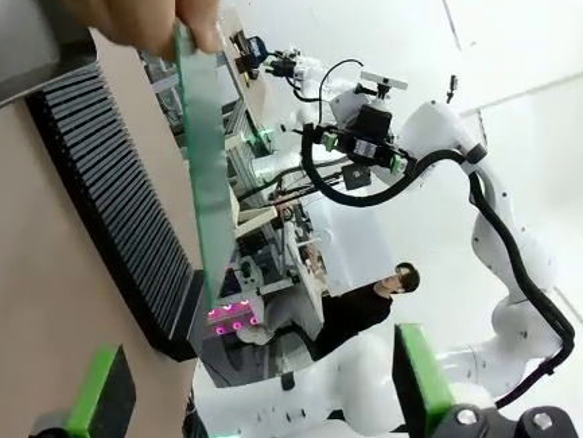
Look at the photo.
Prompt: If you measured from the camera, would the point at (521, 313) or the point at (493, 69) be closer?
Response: The point at (521, 313).

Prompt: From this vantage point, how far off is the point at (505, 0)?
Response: Approx. 387.1cm.

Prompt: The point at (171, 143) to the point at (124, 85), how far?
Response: Approx. 17.1cm.

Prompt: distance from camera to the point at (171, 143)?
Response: Approx. 86.7cm.

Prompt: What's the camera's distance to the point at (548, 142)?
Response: Approx. 442.7cm.

